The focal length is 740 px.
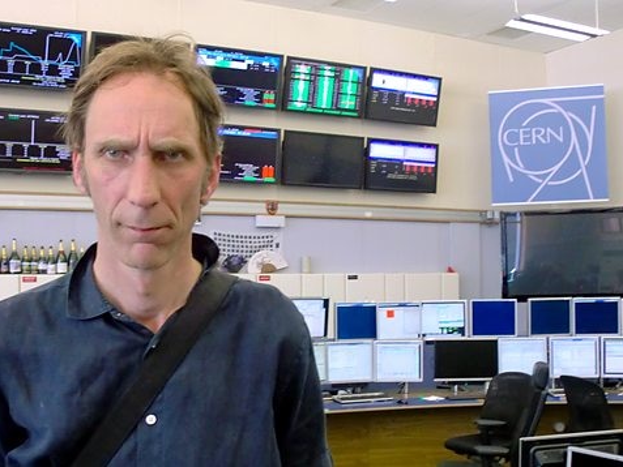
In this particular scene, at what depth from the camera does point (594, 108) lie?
282 inches

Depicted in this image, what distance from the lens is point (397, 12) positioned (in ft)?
23.3

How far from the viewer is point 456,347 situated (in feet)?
18.7

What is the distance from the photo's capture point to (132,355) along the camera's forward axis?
1058 millimetres

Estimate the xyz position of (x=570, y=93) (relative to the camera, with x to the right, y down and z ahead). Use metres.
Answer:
(2.50, -1.36, 7.23)

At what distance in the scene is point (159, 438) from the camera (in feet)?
3.35

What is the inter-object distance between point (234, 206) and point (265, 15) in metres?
1.83

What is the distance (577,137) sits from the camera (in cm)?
719

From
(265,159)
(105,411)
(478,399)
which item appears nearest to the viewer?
(105,411)

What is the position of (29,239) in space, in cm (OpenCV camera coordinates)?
(-224, 5, 582)

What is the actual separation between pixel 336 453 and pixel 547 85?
16.8 ft

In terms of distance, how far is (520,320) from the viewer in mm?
6769

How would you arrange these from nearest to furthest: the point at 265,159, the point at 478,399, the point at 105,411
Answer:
1. the point at 105,411
2. the point at 478,399
3. the point at 265,159

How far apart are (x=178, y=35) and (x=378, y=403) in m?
4.45

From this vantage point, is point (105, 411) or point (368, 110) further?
point (368, 110)

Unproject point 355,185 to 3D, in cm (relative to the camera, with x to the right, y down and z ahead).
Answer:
(41, -45, 694)

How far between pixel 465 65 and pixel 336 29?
158 centimetres

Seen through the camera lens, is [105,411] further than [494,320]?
No

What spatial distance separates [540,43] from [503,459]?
4.77 metres

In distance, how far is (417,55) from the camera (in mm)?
7619

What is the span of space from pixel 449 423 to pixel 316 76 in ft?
10.7

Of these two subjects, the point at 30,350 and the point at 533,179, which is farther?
the point at 533,179

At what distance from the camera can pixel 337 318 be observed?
547 cm
